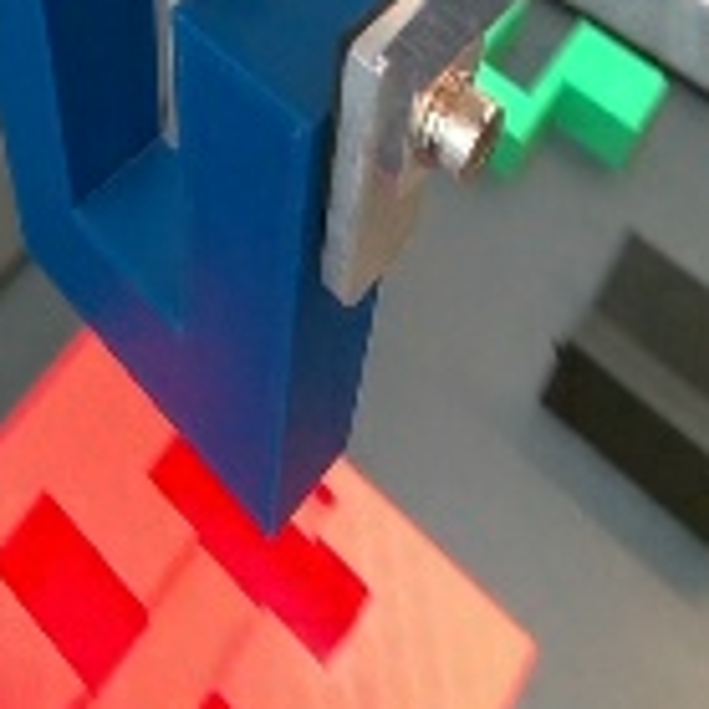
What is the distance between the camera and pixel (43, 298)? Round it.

~0.45 metres

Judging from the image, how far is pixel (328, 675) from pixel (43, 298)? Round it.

~0.24 metres

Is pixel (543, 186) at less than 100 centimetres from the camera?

yes

